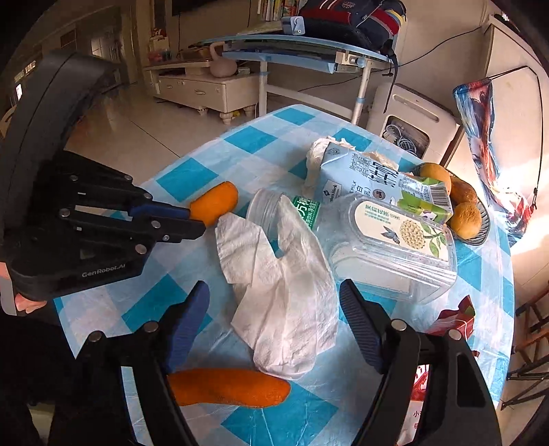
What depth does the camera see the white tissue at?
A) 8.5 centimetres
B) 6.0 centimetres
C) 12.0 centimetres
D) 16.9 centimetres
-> C
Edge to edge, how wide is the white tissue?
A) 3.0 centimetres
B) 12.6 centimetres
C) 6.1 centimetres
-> C
